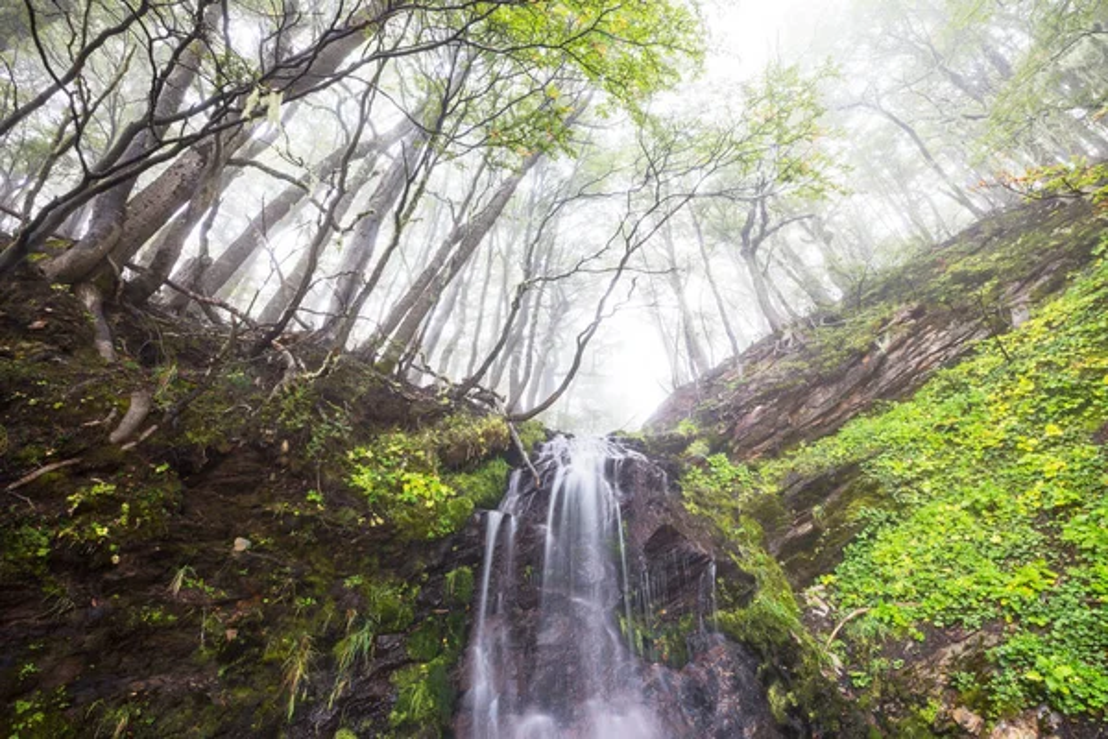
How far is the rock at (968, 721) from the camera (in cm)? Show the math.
Edge pixels: (951, 710), (983, 729)
True span ≈ 28.5 cm
Span in pixels = √((983 - 951)² + (729 - 710)²) = 37 px
Focal length ≈ 440 px
Depth = focal length × true span / span in pixels = 440 × 28.5 / 37 = 338.9 cm
